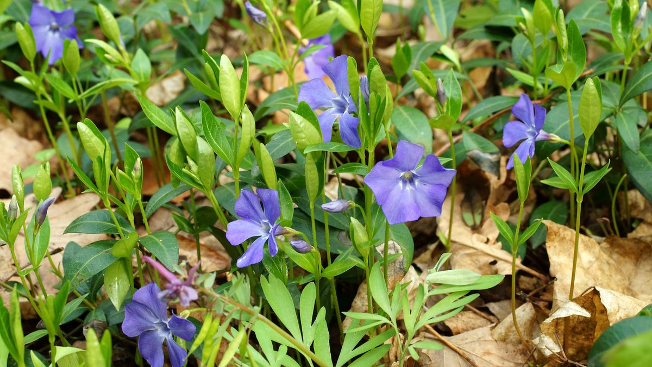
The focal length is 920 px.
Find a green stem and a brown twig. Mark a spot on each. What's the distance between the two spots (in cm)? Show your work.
Green stem: pixel (577, 218), depth ≈ 49.6 cm
Brown twig: pixel (500, 114), depth ≈ 65.1 cm
Difference across the image ≈ 6.9 cm
Depth difference = 65.1 − 49.6 = 15.5 cm
Straight-line distance = √(difference across the image² + depth difference²) = √(6.9² + 15.5²) = 17.0 cm
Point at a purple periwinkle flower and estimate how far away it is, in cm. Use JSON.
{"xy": [333, 103], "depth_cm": 50.7}
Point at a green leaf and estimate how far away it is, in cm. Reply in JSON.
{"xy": [98, 223], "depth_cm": 51.7}
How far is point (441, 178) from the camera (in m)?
0.46
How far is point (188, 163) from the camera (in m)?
0.50
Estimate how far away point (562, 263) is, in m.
0.57
